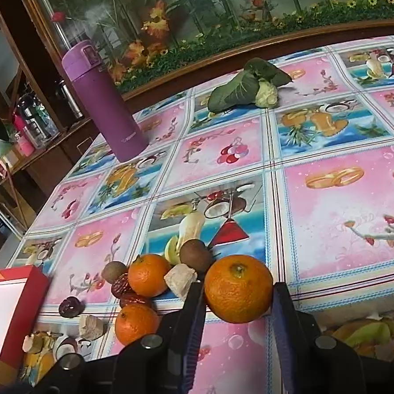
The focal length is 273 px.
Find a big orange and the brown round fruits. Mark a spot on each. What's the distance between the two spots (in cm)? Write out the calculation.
Big orange: pixel (238, 288), depth: about 11.0 cm
Brown round fruits: pixel (195, 255), depth: about 19.7 cm
Difference across the image: about 3.1 cm
Depth difference = 19.7 - 11.0 = 8.7 cm
Distance = sqrt(difference across the image^2 + depth difference^2) = sqrt(3.1^2 + 8.7^2) = 9.2 cm
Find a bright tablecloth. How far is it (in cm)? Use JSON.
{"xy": [372, 206], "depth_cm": 19.3}
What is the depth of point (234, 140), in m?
0.345
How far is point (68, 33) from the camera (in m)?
1.002
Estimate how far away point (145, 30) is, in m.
1.006
